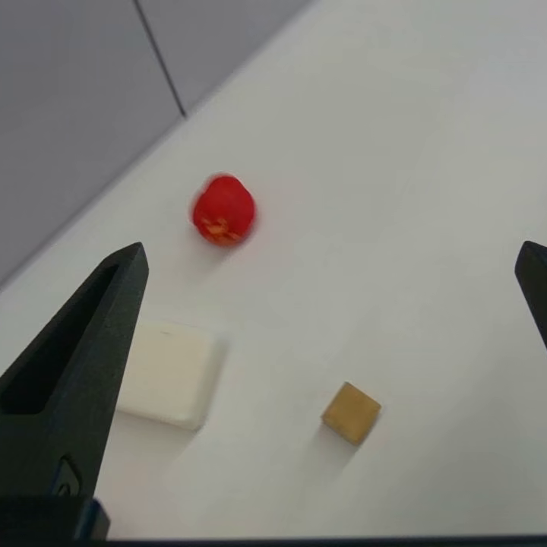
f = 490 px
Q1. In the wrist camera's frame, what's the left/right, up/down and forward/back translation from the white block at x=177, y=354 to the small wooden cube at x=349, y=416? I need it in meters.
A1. right by 0.111 metres, then down by 0.036 metres, then back by 0.017 metres

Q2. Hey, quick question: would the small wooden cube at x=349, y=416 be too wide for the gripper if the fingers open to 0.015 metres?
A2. yes

